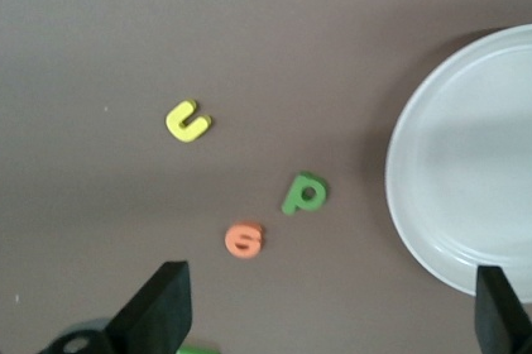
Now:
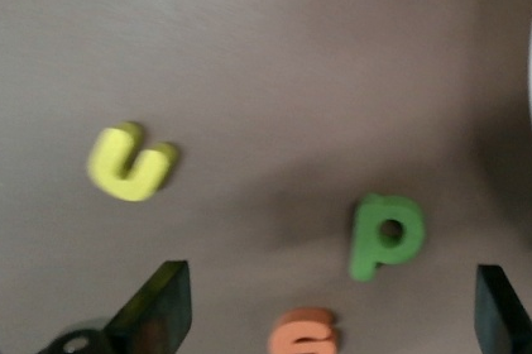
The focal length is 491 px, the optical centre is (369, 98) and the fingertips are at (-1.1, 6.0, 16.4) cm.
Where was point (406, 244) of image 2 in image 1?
[314, 201]
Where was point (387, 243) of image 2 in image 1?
[305, 198]
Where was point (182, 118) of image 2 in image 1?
[221, 105]
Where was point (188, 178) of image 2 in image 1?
[214, 136]
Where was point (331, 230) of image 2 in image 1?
[278, 184]
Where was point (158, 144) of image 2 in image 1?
[204, 115]
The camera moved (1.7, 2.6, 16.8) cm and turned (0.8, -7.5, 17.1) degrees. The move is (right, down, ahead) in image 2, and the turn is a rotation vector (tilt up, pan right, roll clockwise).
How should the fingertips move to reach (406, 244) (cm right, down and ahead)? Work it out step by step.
Match in image 1: (314, 201)
Lens distortion: small
Corrected for the turn = (314, 201) rotated by (-0.8, 7.5, -17.1) degrees = (411, 210)
Disparity in y = 210 - 244 = -34 px
Pixels from centre = 210 - 98 = 112 px
Depth = (focal length · move down - pixels from centre · move ahead) / disparity = (491 · 2.6 - 112 · 16.8) / (-34) = (1276.6 - 1881.6) / (-34) = -605 / (-34) = 17.8 cm
Right of the camera = (x - centre x) · depth / focal length = (406 - 369) · 17.8 / 491 = 1.3 cm
Down from the camera = (y - centre y) · depth / focal length = (244 - 98) · 17.8 / 491 = 5.3 cm
From the fingertips = (right, down, depth) - fingertips = (1.3, 5.3, 17.8) - (-1.1, 6.0, 16.4) = (2.4, -0.7, 1.4) cm
Would the fingertips close on that exact spot? maybe
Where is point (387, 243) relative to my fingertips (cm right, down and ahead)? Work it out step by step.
Match in image 1: (305, 198)
Lens distortion: small
Corrected for the turn = (305, 198) rotated by (-0.8, 7.5, -17.1) degrees = (402, 209)
Disparity in y = 209 - 243 = -34 px
Pixels from centre = 209 - 98 = 111 px
Depth = (focal length · move down - pixels from centre · move ahead) / disparity = (491 · 2.6 - 111 · 16.8) / (-34) = (1276.6 - 1864.8) / (-34) = -588.2 / (-34) = 17.3 cm
Right of the camera = (x - centre x) · depth / focal length = (387 - 369) · 17.3 / 491 = 0.6 cm
Down from the camera = (y - centre y) · depth / focal length = (243 - 98) · 17.3 / 491 = 5.1 cm
From the fingertips = (right, down, depth) - fingertips = (0.6, 5.1, 17.3) - (-1.1, 6.0, 16.4) = (1.7, -0.9, 0.9) cm
Would the fingertips close on that exact spot? maybe
